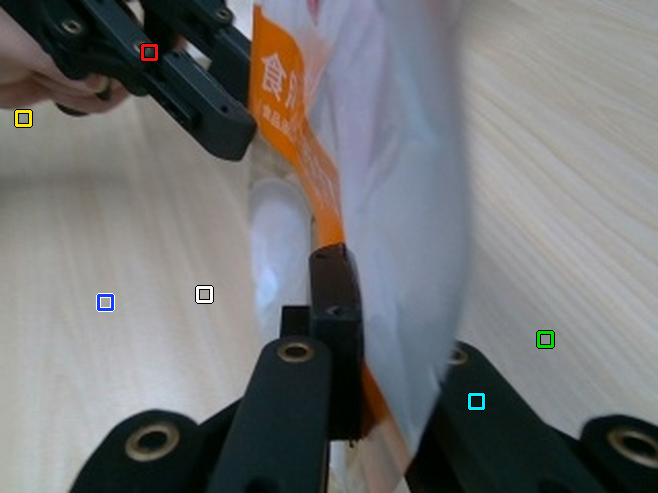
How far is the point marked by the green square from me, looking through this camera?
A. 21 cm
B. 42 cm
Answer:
A
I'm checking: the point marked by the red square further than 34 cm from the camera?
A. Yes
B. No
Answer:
B
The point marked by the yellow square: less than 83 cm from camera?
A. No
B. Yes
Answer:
B
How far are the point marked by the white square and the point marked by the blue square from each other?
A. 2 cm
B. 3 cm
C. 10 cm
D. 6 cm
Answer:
D
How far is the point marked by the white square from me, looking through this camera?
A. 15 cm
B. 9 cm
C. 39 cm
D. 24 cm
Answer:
D
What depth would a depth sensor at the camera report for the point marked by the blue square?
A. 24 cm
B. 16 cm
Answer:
A
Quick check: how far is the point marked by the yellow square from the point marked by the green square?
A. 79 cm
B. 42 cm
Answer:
B
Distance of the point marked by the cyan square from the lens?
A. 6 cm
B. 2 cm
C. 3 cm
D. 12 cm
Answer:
A
